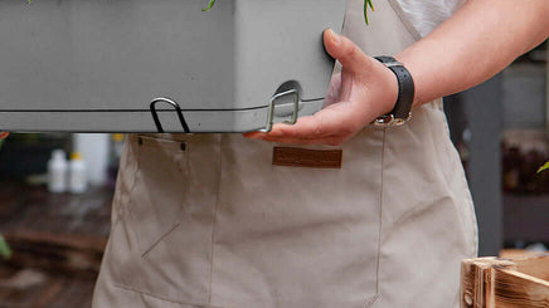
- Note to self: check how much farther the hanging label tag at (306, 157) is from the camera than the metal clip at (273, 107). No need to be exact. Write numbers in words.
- Twenty-three centimetres
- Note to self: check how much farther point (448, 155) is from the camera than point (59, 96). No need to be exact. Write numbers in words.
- Twenty-six centimetres
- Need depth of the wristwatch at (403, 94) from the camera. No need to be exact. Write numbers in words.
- One hundred forty-one centimetres
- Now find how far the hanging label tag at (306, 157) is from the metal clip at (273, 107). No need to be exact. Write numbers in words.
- Twenty-five centimetres
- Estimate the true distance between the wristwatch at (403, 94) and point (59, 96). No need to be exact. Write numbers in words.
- Thirty-four centimetres
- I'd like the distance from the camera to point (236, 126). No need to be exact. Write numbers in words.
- One hundred twenty-eight centimetres
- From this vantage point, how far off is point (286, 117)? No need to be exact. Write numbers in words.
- One hundred thirty-three centimetres
